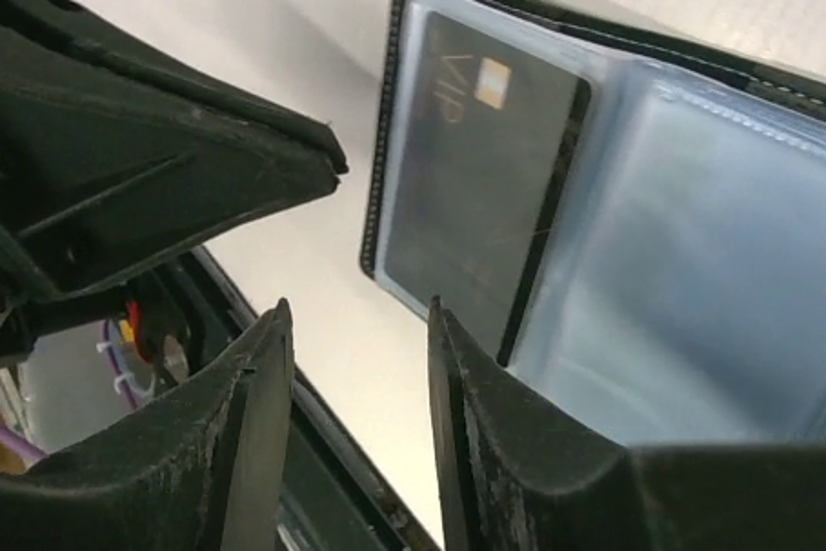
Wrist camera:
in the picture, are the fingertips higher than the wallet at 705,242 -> No.
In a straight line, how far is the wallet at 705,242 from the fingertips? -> 7.2 cm in a straight line.
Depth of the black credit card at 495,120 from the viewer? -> Looks like 17.7 cm.
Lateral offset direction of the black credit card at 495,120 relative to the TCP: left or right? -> Going by the photo, right.
